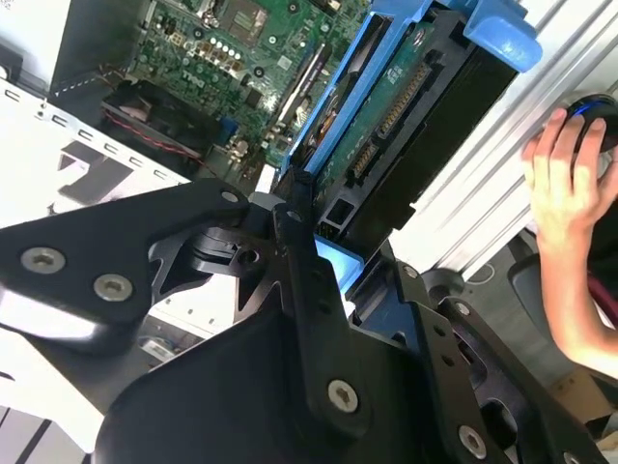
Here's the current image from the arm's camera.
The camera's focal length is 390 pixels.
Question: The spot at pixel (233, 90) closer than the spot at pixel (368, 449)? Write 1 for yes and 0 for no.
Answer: 0

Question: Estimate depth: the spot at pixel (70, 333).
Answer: Around 6.2cm.

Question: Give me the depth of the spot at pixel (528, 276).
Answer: Around 62.1cm.

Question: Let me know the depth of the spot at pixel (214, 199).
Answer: Around 10.4cm.

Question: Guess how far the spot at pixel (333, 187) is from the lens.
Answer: Around 12.8cm.

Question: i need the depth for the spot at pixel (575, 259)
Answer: Around 51.7cm.

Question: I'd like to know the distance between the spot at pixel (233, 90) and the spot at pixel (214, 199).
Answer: Around 37.2cm.

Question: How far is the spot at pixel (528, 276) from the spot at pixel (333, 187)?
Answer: Around 61.3cm.

